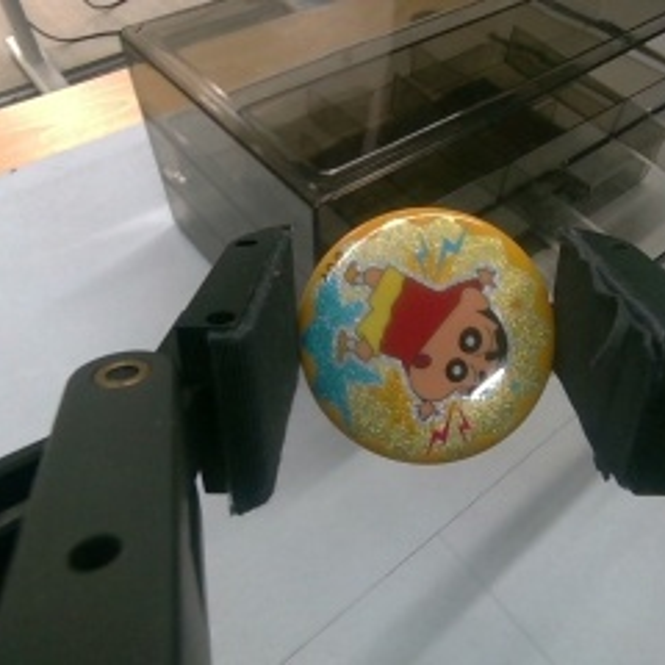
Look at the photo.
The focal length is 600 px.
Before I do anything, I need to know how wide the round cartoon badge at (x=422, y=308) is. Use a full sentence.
The real-world width of the round cartoon badge at (x=422, y=308) is close to 41 mm.

